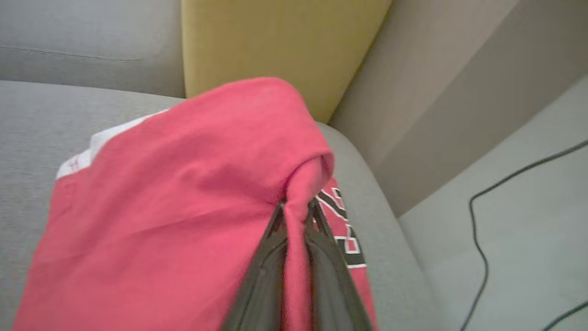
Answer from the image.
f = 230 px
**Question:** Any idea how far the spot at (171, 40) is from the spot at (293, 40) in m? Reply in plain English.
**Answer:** Straight-line distance, the spot at (171, 40) to the spot at (293, 40): 0.316 meters.

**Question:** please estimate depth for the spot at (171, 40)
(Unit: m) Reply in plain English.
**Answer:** Measured from the camera, the spot at (171, 40) is 0.478 meters away.

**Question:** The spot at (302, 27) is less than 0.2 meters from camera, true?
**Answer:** no

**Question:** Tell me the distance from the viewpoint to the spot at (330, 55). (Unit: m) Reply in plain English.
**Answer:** The spot at (330, 55) sits 0.357 meters from the camera.

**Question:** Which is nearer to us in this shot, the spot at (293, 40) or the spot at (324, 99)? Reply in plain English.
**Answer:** Between the spot at (293, 40) and the spot at (324, 99), the lens is nearest to the spot at (293, 40).

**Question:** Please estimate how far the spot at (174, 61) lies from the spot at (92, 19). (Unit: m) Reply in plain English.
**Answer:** Measured in 3D, the distance from the spot at (174, 61) to the spot at (92, 19) is 0.184 meters.

